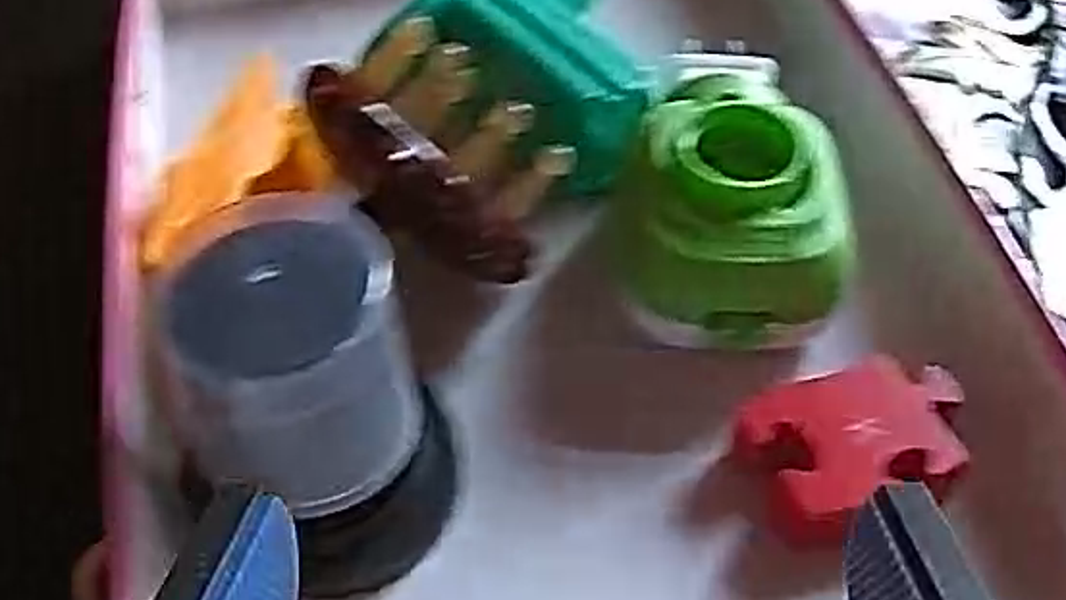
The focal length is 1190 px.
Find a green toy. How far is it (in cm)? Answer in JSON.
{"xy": [735, 217], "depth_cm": 24.4}
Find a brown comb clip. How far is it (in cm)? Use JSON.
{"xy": [430, 163], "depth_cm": 23.3}
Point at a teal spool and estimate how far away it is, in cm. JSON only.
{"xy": [538, 49], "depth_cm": 28.4}
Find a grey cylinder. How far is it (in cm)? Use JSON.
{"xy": [278, 354], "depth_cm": 18.7}
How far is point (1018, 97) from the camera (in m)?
0.338
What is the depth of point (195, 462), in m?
0.216
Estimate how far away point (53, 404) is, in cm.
25.3
